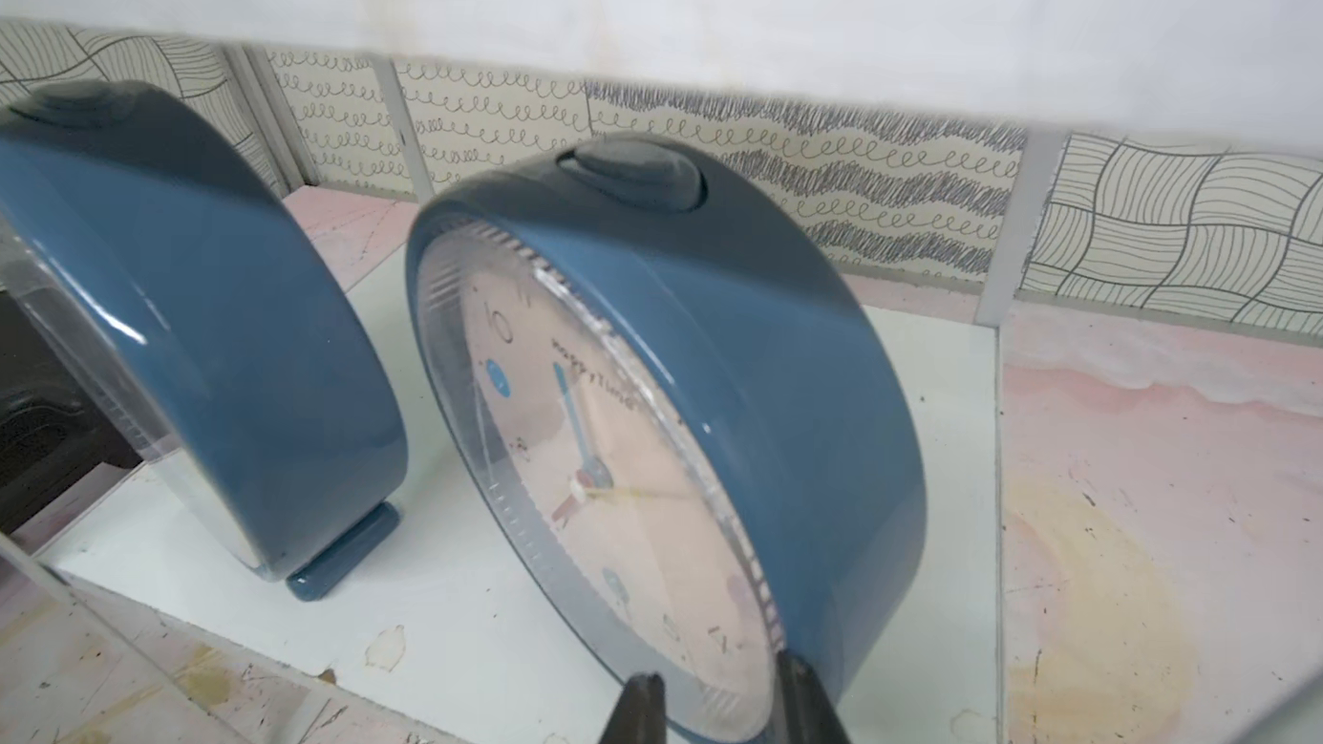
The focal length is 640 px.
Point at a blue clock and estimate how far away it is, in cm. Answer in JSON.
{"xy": [667, 387], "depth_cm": 8.8}
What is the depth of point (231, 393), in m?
0.132
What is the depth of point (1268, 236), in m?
0.495
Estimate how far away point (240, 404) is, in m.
0.133
